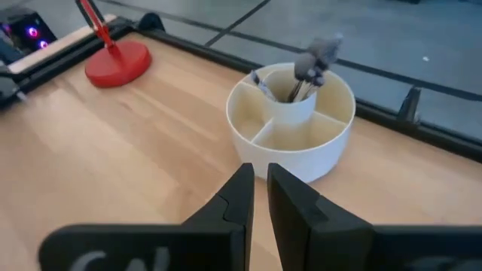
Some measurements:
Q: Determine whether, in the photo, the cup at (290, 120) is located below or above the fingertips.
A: above
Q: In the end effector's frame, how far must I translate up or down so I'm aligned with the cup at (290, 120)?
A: down 0.9 inches
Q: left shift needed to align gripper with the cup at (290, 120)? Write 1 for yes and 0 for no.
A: 0
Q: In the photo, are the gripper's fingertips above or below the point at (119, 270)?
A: above
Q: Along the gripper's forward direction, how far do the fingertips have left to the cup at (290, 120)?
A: about 6.2 inches
